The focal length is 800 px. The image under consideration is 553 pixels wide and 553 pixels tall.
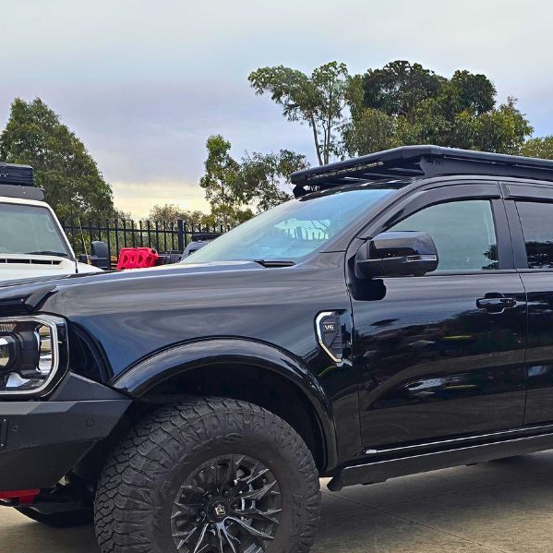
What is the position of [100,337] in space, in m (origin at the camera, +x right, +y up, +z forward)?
(-0.62, -0.22, 2.89)

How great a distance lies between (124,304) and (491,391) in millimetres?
1778

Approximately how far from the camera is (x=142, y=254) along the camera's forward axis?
11994 mm

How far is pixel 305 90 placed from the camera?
26735 mm

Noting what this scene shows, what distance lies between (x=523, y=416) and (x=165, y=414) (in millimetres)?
1859

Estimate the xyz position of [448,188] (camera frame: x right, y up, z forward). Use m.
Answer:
(0.84, 0.43, 3.88)

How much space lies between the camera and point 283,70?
2694cm

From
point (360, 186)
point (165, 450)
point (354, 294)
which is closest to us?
point (165, 450)

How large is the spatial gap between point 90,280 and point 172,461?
2.43ft

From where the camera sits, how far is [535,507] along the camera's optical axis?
4.43m

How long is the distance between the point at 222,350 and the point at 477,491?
2.53 meters

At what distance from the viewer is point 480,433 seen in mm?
3739

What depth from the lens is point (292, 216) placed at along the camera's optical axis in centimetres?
415

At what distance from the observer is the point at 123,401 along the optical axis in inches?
113

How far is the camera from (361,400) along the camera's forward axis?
10.9 ft

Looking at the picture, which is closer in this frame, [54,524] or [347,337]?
[347,337]

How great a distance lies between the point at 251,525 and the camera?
3.02 m

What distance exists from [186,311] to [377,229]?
3.42 ft

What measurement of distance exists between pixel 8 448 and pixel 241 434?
2.61ft

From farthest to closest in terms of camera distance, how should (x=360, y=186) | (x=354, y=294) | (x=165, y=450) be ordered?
(x=360, y=186) > (x=354, y=294) > (x=165, y=450)

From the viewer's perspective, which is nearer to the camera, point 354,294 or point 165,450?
point 165,450

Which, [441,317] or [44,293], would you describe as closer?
[44,293]

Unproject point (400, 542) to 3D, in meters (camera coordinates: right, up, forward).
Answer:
(0.60, -1.29, 3.84)
